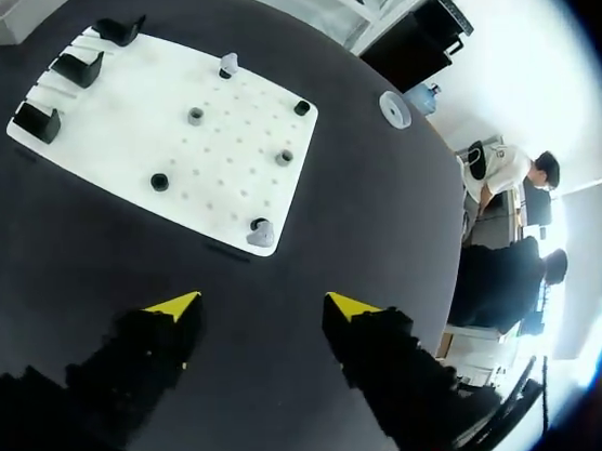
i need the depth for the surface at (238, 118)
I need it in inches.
About 6.9 inches from the camera.
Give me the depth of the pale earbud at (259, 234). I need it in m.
It's roughly 0.149 meters from the lens.
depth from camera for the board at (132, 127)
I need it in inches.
Approximately 5.1 inches.
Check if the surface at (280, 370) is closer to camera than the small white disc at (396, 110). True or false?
True
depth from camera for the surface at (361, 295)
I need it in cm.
22.9 centimeters.
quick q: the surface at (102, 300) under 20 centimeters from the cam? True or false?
True
